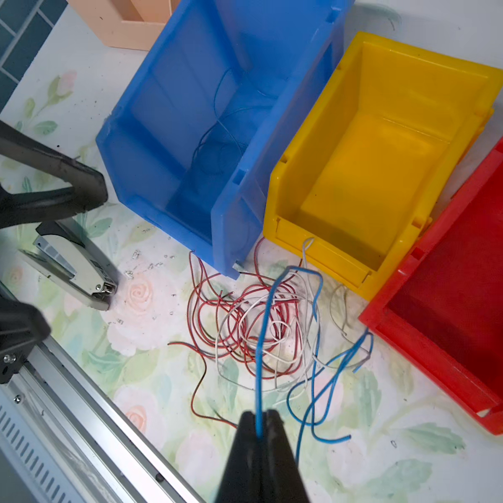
Q: Find the true width of the yellow bin at (401, 112). Round it.
A: 5 inches.
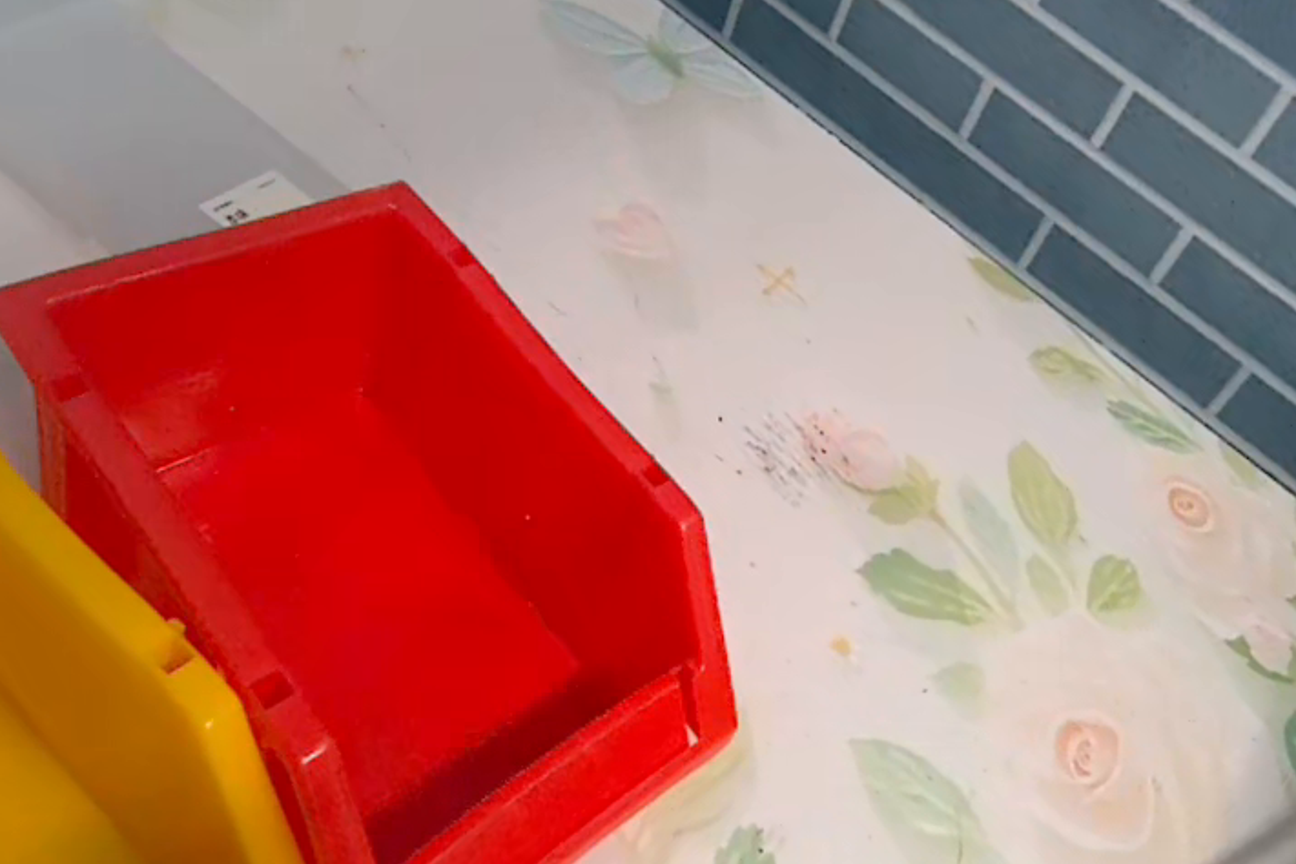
Q: Find the true width of the red bin. Round it.
A: 5 inches.
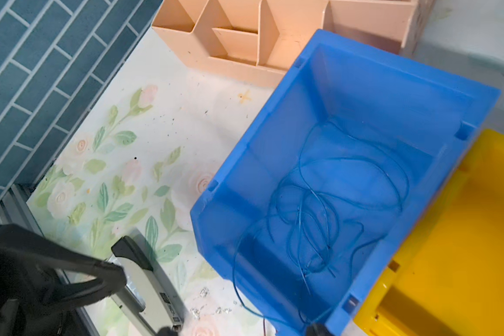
Q: Find the true width of the blue bin. Round it.
A: 6 inches.
